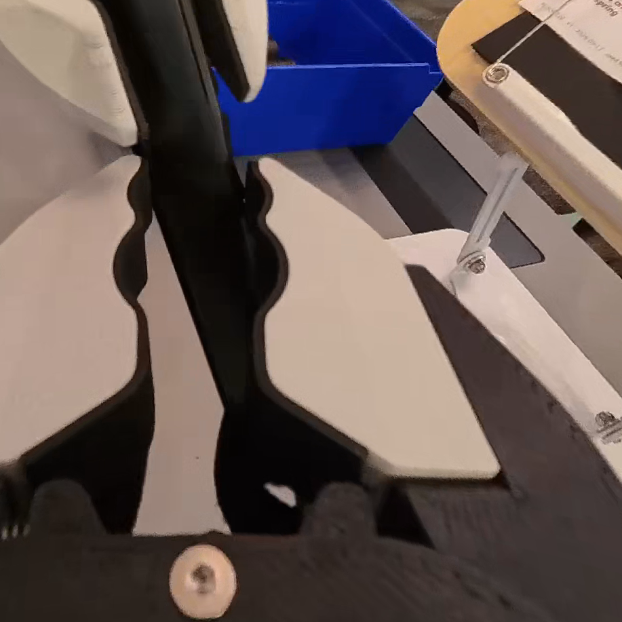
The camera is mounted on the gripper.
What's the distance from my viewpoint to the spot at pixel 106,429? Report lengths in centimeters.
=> 6.9 centimeters
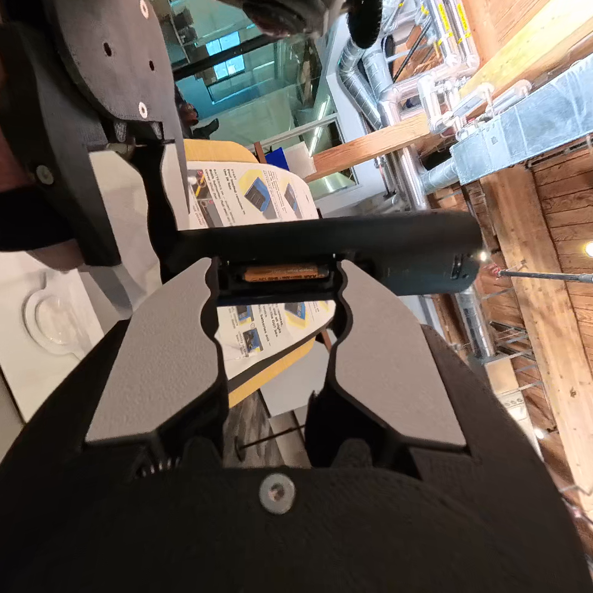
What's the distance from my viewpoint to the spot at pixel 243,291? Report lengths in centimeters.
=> 14.6 centimeters
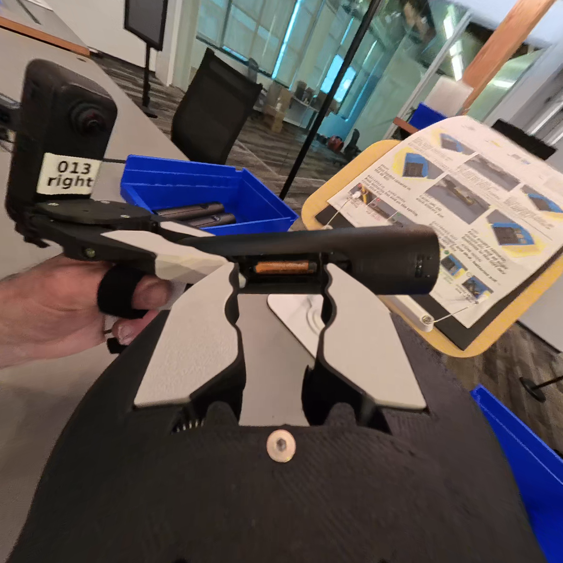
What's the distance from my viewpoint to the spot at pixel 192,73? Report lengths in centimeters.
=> 422.5 centimeters
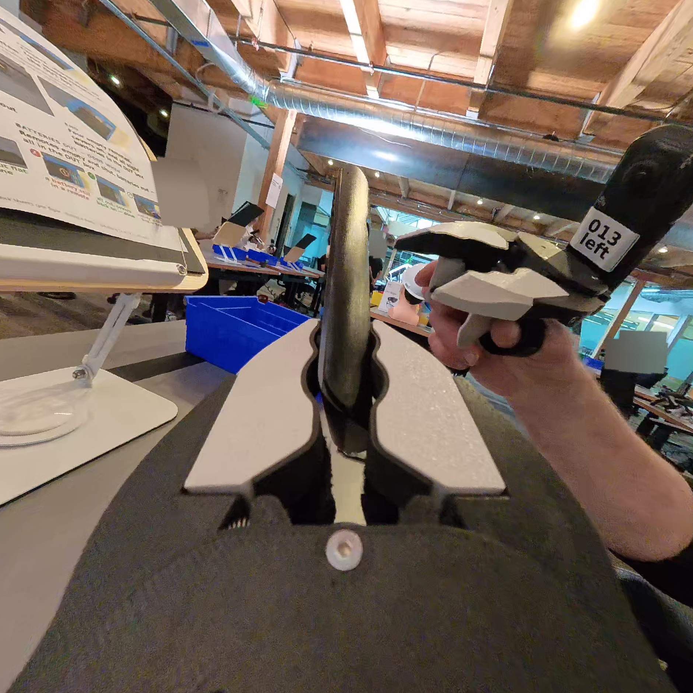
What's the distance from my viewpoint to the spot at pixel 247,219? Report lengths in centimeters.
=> 263.1 centimeters
